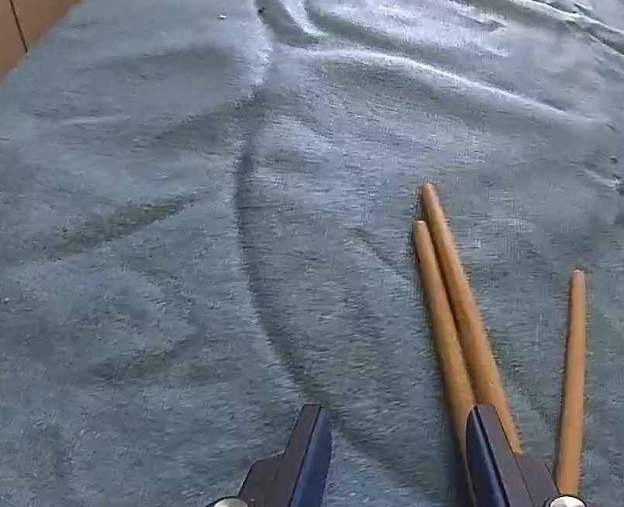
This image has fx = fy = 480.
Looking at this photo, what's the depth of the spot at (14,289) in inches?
5.5 in
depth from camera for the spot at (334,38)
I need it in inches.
8.5 in
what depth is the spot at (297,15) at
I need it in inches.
8.9 in
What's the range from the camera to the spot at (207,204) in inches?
6.3 in
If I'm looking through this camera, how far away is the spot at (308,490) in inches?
3.6 in
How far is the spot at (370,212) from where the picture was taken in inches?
6.4 in
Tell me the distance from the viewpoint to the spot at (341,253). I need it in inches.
6.1 in
